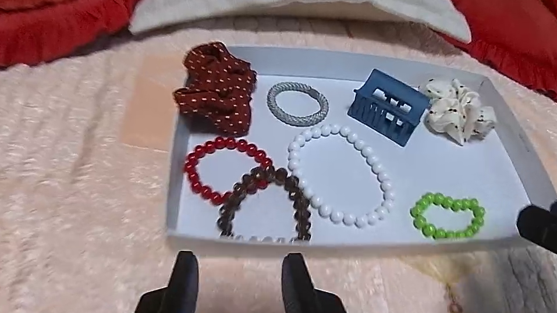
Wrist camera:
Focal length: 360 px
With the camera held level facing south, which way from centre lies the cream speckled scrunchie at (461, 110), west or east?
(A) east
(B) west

B

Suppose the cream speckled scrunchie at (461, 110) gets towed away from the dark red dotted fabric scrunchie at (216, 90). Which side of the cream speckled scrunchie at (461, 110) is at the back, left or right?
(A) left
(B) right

A

